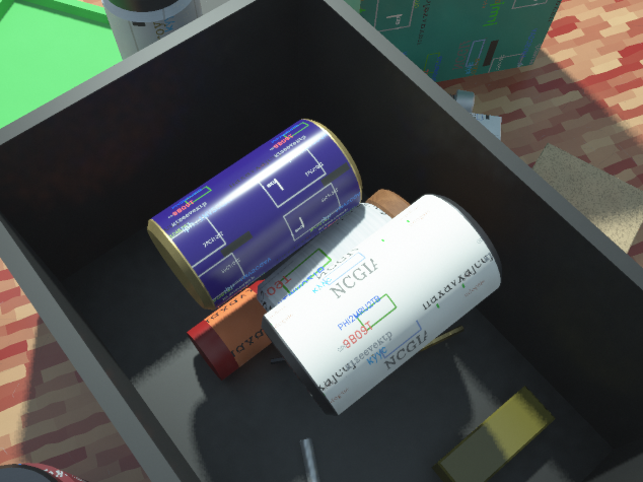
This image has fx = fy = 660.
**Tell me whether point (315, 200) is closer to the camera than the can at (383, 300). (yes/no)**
No

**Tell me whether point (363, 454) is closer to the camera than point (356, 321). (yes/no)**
No

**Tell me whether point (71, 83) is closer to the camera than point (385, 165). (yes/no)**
No

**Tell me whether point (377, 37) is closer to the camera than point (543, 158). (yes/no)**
Yes

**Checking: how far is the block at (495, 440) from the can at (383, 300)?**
Roughly 18.0 centimeters

